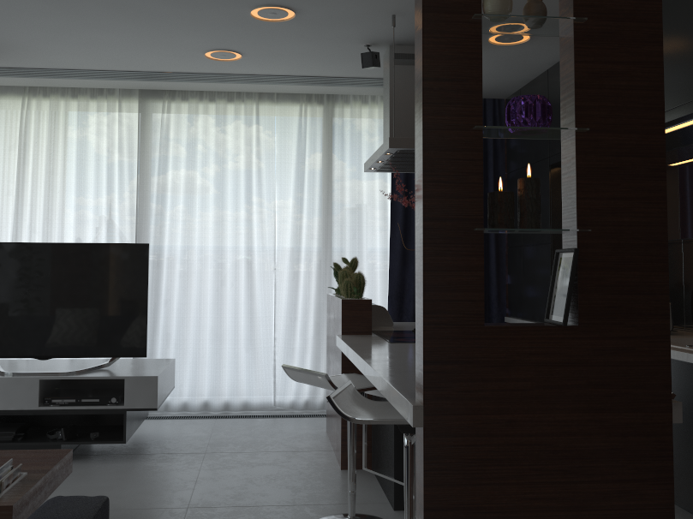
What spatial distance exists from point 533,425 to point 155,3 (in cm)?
301

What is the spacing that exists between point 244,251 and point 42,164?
1.75 metres

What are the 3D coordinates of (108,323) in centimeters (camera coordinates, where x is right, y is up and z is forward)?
(-146, -39, 465)

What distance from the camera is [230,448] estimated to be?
4861 millimetres

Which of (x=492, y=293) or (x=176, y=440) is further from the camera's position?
(x=492, y=293)

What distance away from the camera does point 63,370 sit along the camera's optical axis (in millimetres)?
4694

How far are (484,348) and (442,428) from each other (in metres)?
0.25

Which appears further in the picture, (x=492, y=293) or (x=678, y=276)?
(x=492, y=293)

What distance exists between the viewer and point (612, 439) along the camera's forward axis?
219cm

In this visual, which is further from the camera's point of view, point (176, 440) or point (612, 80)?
point (176, 440)

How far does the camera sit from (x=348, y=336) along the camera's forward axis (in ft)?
14.1

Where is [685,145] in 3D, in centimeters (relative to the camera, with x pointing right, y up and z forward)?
(197, 67, 441)

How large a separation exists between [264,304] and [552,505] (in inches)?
162

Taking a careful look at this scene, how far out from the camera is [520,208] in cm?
221

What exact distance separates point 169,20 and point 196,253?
2234mm

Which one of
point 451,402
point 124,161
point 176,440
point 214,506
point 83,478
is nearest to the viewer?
point 451,402

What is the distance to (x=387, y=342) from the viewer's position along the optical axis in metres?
3.96

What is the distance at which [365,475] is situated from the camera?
425cm

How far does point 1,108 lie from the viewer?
5900 millimetres

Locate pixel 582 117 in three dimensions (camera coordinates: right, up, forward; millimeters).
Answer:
(689, 414, 2198)

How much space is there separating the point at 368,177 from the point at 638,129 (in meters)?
4.05

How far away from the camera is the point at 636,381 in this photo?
2.20 meters

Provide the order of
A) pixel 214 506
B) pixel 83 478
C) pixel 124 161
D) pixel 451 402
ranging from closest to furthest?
1. pixel 451 402
2. pixel 214 506
3. pixel 83 478
4. pixel 124 161
